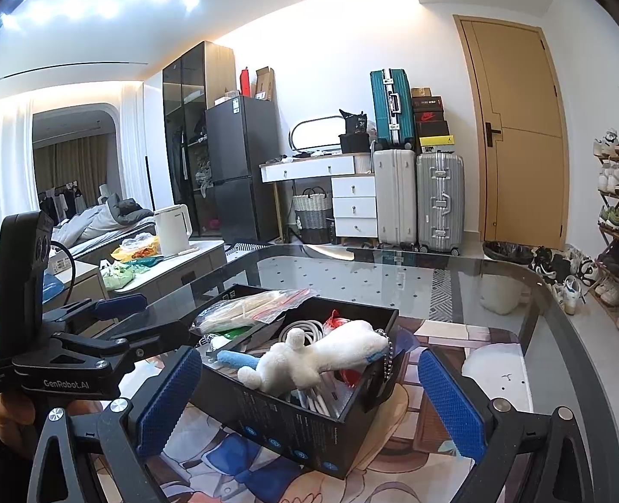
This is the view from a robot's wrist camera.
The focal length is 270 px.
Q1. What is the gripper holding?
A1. The gripper is open and isn't holding anything.

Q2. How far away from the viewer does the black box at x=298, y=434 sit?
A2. around 13 centimeters

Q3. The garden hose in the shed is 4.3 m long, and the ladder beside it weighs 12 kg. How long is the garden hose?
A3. 4.3 m

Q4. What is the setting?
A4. It is a room in a home, with a glass-topped table in the foreground.

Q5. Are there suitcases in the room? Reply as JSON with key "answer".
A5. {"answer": "yes"}

